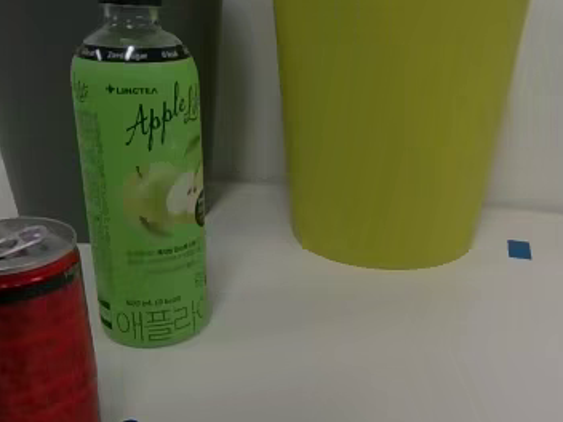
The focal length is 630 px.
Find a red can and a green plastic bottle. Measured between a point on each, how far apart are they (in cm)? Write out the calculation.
Red can: pixel (47, 397), depth ≈ 24.4 cm
Green plastic bottle: pixel (138, 106), depth ≈ 30.4 cm
Offset in the image plane ≈ 12.9 cm
Depth offset = 30.4 − 24.4 = 6.0 cm
Straight-line distance = √(offset in the image plane² + depth offset²) = √(12.9² + 6.0²) = 14.2 cm
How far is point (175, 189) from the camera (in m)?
0.33
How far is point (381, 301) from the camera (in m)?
0.43
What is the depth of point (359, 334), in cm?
39.3
